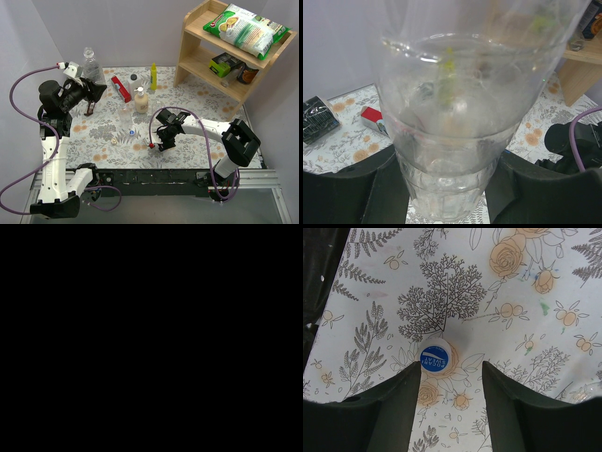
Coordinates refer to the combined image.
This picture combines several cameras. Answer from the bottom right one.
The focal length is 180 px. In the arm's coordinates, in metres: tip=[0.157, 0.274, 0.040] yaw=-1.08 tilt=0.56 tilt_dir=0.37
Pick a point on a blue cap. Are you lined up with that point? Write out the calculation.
Blue cap: at (435, 357)
Where the gripper would land: (450, 359)
Offset right in the image ~ -0.013 m
Offset up in the image ~ 0.003 m
Image right, in the arm's axes = (cos(yaw), sin(yaw)) = (cos(-1.08), sin(-1.08)) = (0.471, -0.882)
Image up, in the arm's axes = (-sin(yaw), cos(yaw)) = (0.882, 0.471)
Move = offset right * image right + offset up * image up = -0.013 * (0.471, -0.882) + 0.003 * (0.882, 0.471) = (-0.003, 0.013) m
Goal = tip + move = (0.157, 0.274) + (-0.003, 0.013) = (0.154, 0.287) m
Length of the move = sqrt((-0.003)**2 + 0.013**2) = 0.013 m
Lined up (within 0.02 m)? 0.013 < 0.02, so yes
